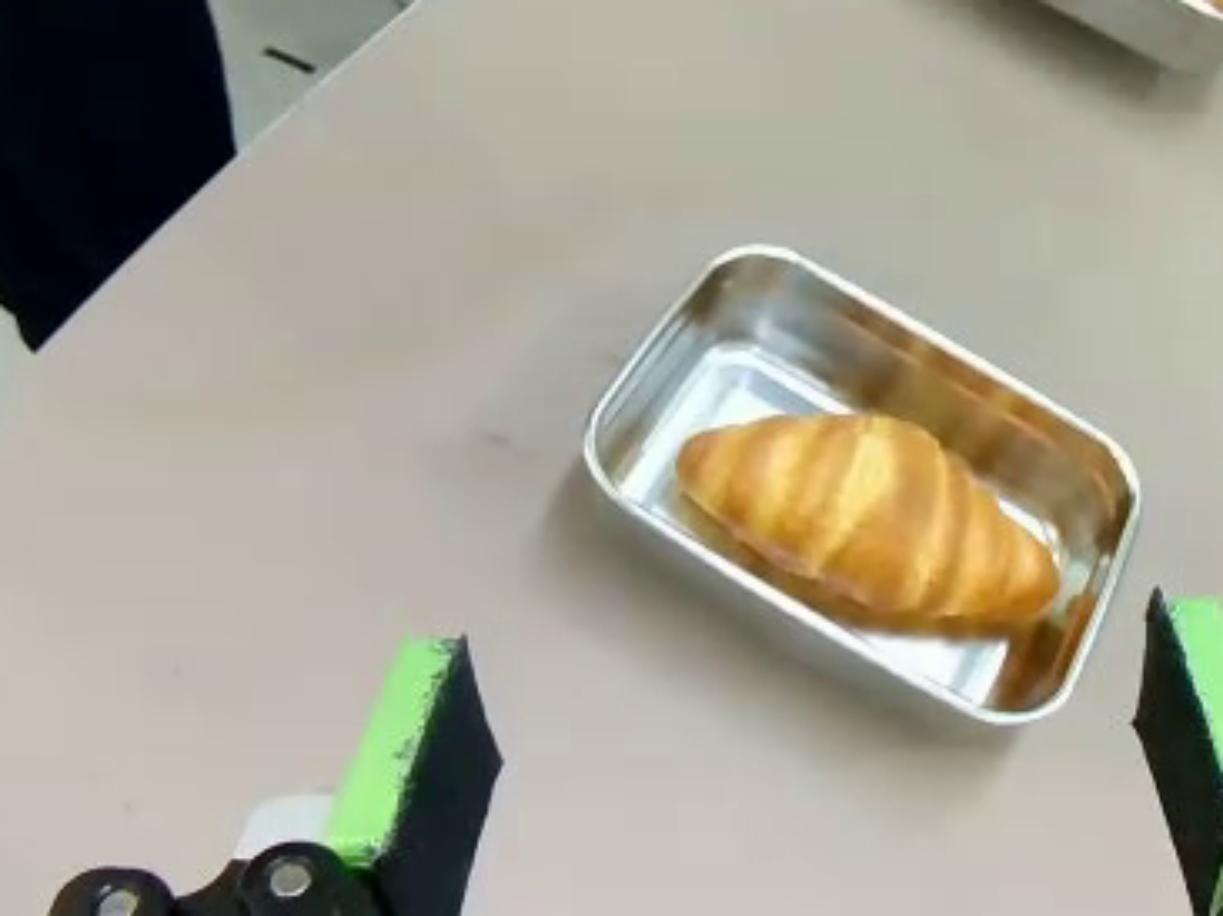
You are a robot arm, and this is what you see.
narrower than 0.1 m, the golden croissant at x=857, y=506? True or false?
true
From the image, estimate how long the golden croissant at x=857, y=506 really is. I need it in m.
0.14
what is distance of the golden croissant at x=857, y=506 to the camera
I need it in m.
0.42
